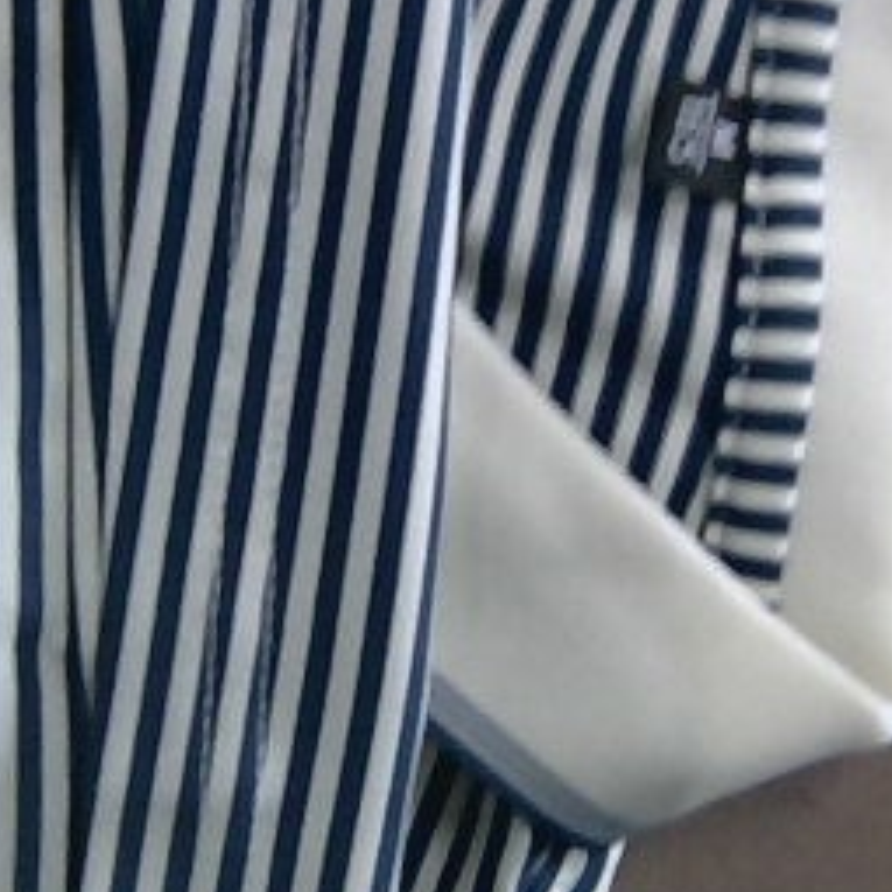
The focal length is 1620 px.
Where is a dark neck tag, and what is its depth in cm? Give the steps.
Location: (697, 134)
Endpoints: (689, 190), (710, 87)
Size in the image = √((710 − 689)² + (190 − 87)²) = 105 px
Actual size ≈ 1.4 cm
Distance = focal length × actual size / size in the image = 1620 × 1.4 / 105 = 21.6 cm
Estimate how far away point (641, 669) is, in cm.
20.3
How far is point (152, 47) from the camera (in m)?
0.192
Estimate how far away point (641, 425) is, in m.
0.210
